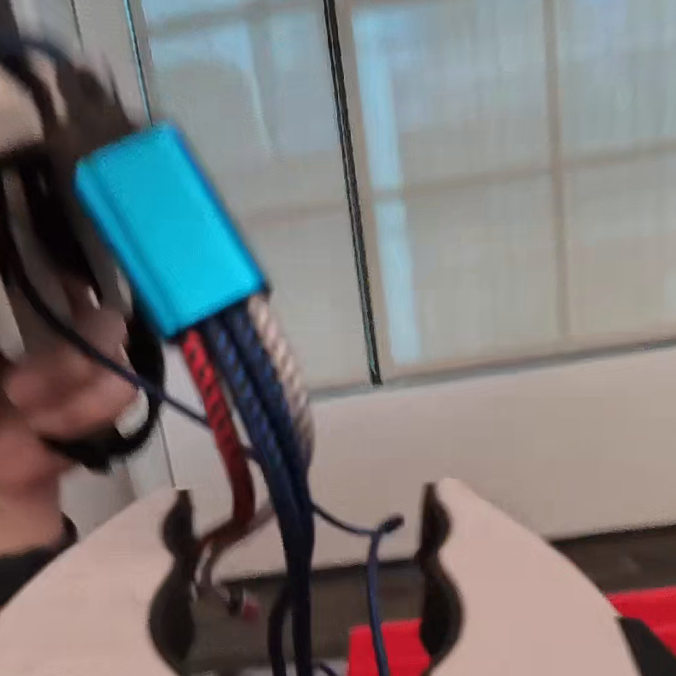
The vector from the blue hub located at (168, 233) to the spot at pixel (26, 55) has a length of 6.4 cm.
In this image, the depth of the blue hub located at (168, 233) is roughly 11.2 cm.
The camera sees the spot at pixel (273, 642) at a depth of 18.2 cm.
Between the spot at pixel (26, 55) and the spot at pixel (63, 386), the one more in the foreground is the spot at pixel (26, 55).
Looking at the spot at pixel (84, 97) and the spot at pixel (494, 28), what sits nearer the lens is the spot at pixel (84, 97).
The range from the camera to the spot at pixel (562, 276) is 287.5 cm.
A string stretched from the spot at pixel (273, 642) to the spot at pixel (494, 28) would measure 298.3 cm.
